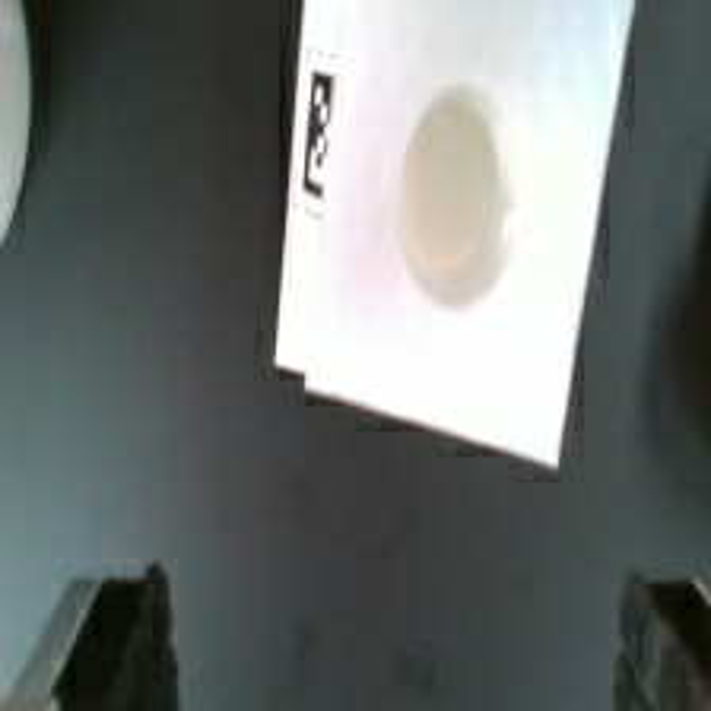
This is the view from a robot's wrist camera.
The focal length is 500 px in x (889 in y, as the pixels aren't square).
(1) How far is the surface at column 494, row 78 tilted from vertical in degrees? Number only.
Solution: 87
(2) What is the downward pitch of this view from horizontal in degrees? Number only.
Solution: 76
